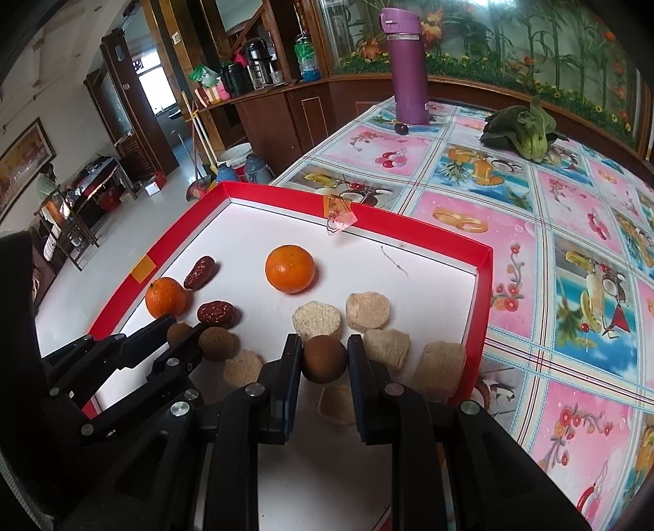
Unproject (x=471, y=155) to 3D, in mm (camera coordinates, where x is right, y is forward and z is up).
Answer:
(202, 271, 165)

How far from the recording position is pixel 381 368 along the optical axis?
0.09 m

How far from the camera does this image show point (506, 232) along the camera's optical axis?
182mm

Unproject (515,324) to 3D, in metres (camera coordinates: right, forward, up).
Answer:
(0.132, 0.134, -0.033)

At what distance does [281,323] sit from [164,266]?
0.14 m

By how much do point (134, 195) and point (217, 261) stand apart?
364.4 cm

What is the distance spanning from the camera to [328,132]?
129.7 cm

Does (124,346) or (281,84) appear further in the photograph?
(281,84)

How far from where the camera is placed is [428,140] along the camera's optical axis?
31.4 centimetres

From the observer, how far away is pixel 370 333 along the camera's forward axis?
13.5cm

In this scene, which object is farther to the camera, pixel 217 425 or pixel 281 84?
pixel 281 84

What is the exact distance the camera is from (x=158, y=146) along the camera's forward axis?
8.276 ft

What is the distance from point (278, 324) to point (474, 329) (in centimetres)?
12.2

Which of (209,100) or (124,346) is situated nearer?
(124,346)

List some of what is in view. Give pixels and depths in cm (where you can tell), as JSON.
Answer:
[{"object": "leafy green vegetable", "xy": [525, 133]}, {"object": "purple bottle", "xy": [406, 68], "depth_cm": 28.8}, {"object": "small dark fruit", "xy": [402, 129], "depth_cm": 33.0}, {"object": "beige chunks", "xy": [317, 320], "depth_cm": 14.3}, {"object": "patterned tablecloth", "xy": [572, 229]}]

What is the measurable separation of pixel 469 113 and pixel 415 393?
1.797 ft

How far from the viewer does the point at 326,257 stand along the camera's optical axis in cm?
19.1

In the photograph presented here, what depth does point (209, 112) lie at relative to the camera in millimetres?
1454
